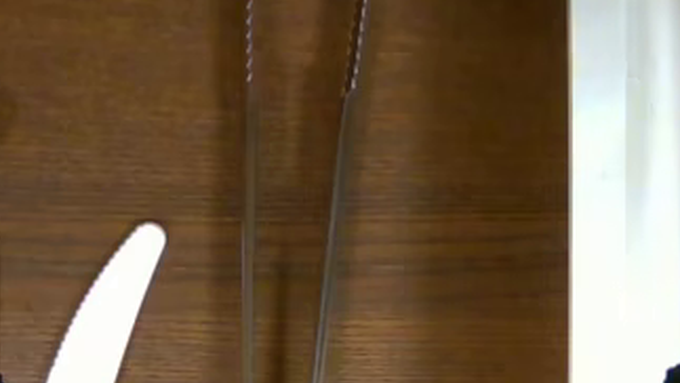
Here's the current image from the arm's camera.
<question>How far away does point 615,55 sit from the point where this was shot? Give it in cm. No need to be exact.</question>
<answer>20 cm or so.</answer>
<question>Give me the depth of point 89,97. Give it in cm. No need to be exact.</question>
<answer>Looks like 24 cm.</answer>
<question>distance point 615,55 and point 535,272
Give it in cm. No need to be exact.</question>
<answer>Approximately 9 cm.</answer>
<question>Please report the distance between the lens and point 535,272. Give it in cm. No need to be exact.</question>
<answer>Somewhere near 25 cm.</answer>
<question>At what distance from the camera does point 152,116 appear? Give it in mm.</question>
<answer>I'd estimate 240 mm.</answer>
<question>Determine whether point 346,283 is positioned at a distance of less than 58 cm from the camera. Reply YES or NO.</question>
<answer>YES</answer>
